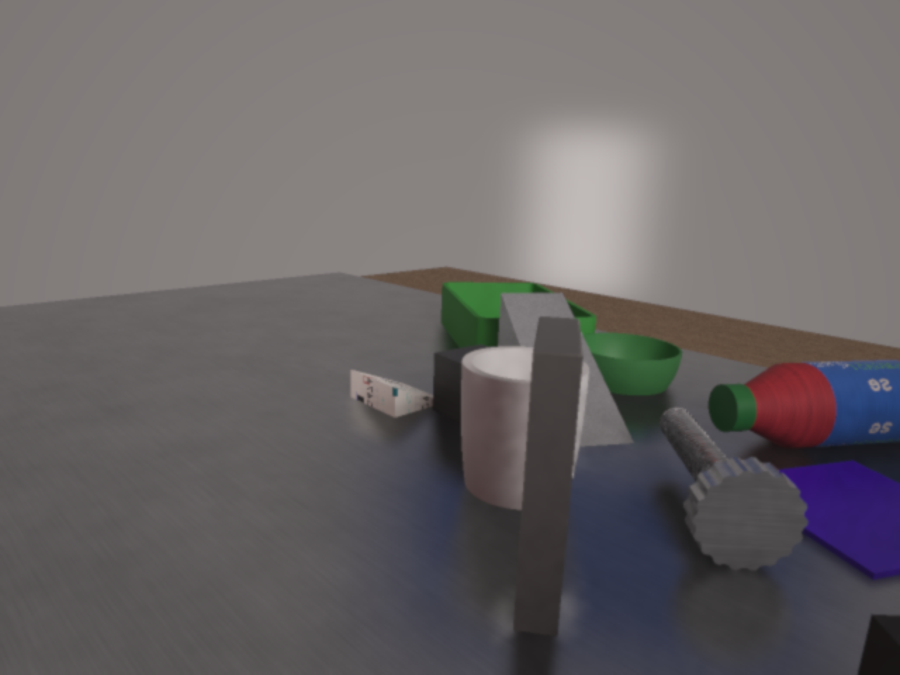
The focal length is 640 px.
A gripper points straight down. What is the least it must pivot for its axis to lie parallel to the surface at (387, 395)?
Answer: around 1°
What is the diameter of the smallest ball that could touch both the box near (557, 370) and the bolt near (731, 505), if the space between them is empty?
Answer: around 2.2 inches
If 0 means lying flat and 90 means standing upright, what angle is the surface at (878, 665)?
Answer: around 90°
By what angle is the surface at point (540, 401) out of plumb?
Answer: around 0°
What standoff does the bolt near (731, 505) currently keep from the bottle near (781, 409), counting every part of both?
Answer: around 1.1 inches
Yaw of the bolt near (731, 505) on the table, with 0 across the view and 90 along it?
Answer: around 87°
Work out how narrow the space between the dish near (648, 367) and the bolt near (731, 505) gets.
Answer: around 4.2 inches
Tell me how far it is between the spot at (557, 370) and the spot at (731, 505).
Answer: around 4.8 inches
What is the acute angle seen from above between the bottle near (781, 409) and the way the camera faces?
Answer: around 78°
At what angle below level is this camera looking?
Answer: around 15°
